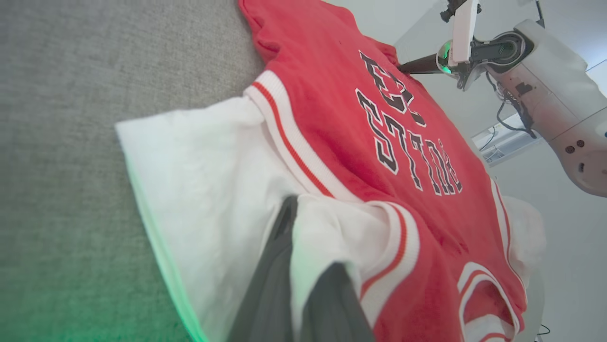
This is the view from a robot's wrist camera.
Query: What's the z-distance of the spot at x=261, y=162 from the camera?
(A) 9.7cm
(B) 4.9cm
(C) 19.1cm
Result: (A) 9.7cm
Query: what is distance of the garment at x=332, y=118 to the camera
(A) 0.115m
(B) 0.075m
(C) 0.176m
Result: (A) 0.115m
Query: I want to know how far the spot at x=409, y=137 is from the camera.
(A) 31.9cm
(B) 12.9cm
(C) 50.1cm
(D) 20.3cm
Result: (D) 20.3cm
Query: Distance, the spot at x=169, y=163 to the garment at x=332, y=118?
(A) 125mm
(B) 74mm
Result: (B) 74mm
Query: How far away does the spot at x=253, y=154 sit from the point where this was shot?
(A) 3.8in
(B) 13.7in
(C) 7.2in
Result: (A) 3.8in
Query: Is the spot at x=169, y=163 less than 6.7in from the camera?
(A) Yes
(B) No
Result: (A) Yes
